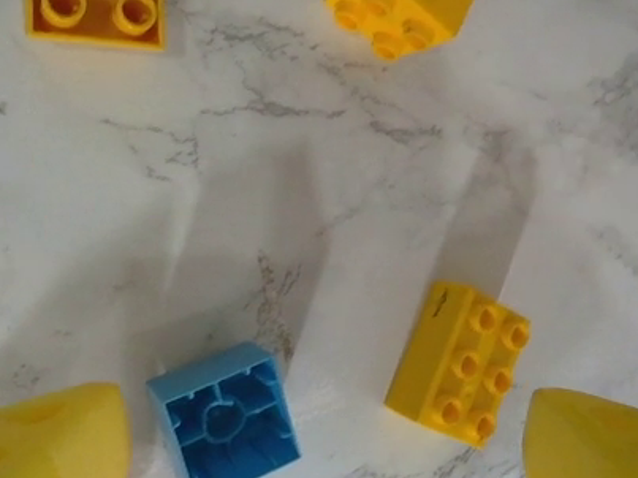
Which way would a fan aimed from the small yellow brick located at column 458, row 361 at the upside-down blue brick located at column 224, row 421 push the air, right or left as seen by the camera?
Left
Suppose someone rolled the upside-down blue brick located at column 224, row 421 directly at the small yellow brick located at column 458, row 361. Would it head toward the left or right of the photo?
Right
